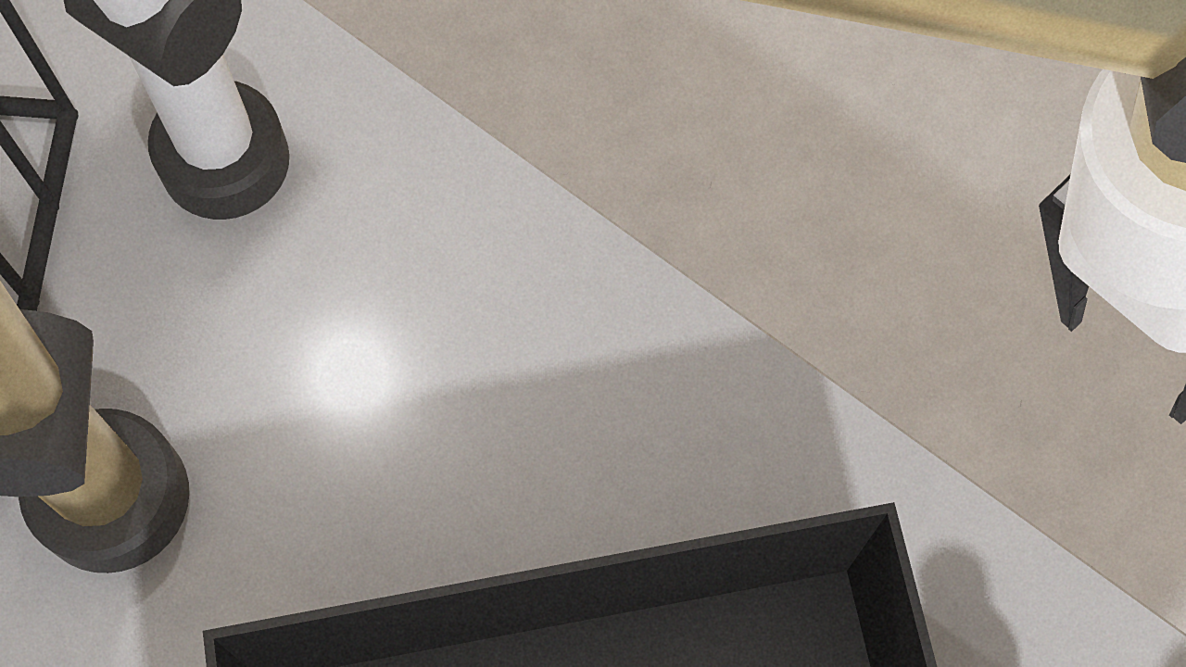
1. Tell me the distance from the camera to point [435, 575]. (Unit: inches)
32.8
2. From where this photo was taken, how far away is point [911, 586]? (Unit: inches)
28.0
3. Using depth, how far is point [62, 533] from point [435, 575]? (Unit: inches)
7.1
4. Does the gap between the lens and point [62, 533] exceed 40 inches?
No
5. What is the depth value of point [472, 616]? (Unit: inches)
29.9
6. How far does point [10, 492] lie from the point of view of this shot? (Unit: inches)
27.8
7. how far is point [358, 639] from point [911, 586] in real life
(Unit: inches)
9.8
